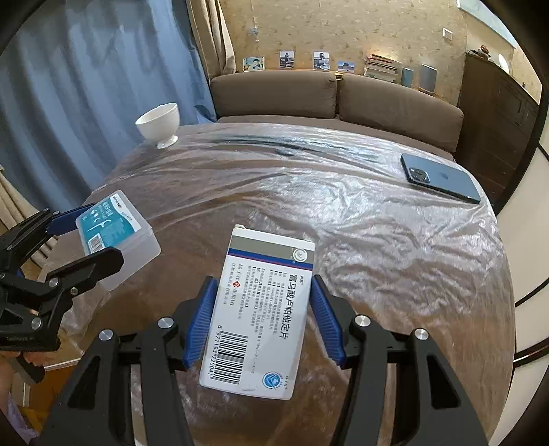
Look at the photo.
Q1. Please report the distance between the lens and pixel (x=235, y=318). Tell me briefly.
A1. Pixel (x=235, y=318) is at a depth of 4.0 inches.

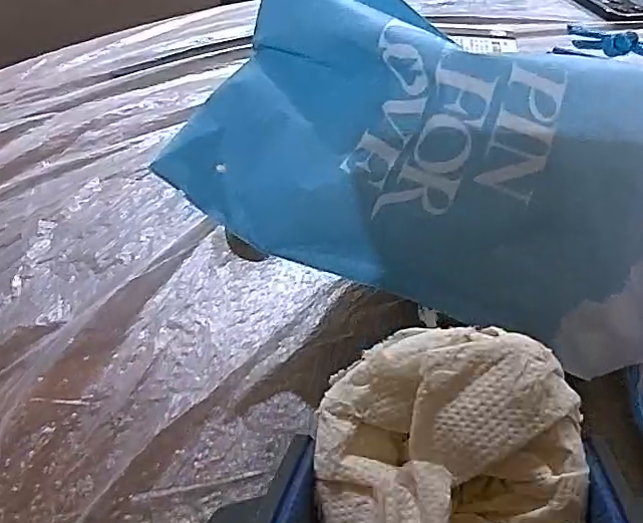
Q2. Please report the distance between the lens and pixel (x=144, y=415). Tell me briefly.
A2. Pixel (x=144, y=415) is at a depth of 6.6 inches.

